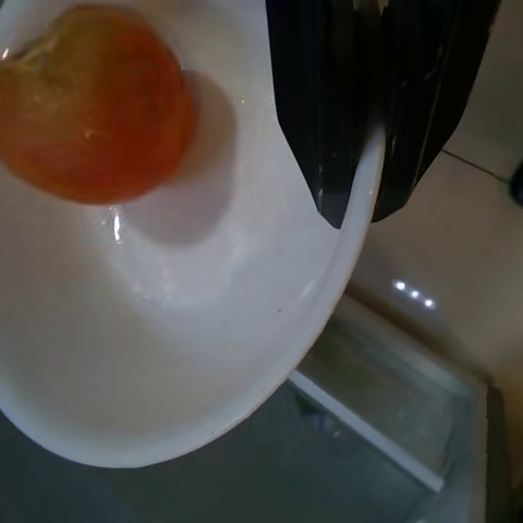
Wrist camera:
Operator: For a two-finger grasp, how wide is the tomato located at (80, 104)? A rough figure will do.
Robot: 56 mm
